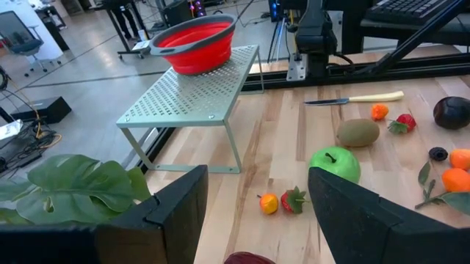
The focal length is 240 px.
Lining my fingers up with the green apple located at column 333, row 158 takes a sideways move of 13 centimetres to the right.
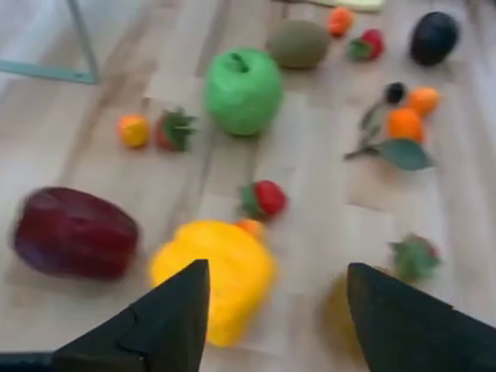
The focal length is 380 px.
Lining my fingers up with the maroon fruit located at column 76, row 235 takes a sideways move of 12 centimetres to the left.
